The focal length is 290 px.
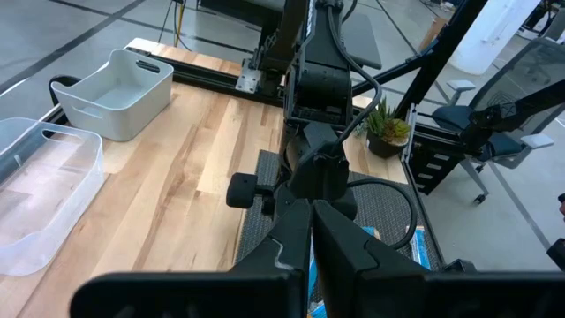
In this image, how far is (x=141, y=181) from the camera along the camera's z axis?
0.485 m

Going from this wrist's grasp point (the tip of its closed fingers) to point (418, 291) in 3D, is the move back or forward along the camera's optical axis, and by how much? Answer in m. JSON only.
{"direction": "back", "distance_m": 0.073}

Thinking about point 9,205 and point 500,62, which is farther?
point 500,62

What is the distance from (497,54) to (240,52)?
3157 mm

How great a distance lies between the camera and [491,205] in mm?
2035

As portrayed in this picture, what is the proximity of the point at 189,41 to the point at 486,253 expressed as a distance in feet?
9.467

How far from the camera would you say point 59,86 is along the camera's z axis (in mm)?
497

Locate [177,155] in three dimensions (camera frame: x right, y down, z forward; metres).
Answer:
(-0.204, -0.011, 0.546)

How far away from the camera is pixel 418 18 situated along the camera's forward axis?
4293mm

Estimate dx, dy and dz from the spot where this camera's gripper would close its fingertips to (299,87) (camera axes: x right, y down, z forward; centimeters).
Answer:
(0.6, -10.2, 20.9)

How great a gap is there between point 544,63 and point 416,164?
65.66 inches

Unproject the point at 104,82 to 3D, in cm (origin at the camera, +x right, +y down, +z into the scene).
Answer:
(-38.5, -16.9, 60.6)

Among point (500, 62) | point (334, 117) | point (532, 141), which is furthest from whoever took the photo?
point (500, 62)

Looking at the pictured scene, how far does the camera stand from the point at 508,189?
7.281 feet

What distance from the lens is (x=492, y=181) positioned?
88.58 inches

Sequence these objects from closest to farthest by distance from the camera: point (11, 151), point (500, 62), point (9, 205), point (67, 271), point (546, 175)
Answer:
1. point (67, 271)
2. point (9, 205)
3. point (11, 151)
4. point (546, 175)
5. point (500, 62)

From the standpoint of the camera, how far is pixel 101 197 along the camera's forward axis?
445 mm

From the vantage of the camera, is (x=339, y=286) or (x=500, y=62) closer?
(x=339, y=286)

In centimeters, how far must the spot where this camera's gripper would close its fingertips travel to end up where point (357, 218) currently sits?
46.4

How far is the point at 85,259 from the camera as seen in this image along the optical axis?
0.376 m

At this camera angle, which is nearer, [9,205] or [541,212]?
[9,205]

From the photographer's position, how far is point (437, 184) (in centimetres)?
89.1

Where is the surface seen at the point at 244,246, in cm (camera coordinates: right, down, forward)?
(-6.4, 13.2, 44.8)

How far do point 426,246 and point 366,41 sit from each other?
0.847m

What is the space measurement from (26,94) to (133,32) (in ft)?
3.741

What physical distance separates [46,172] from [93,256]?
0.178 meters

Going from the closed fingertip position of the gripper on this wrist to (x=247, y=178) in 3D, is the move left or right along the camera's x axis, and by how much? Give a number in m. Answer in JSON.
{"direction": "left", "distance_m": 0.066}
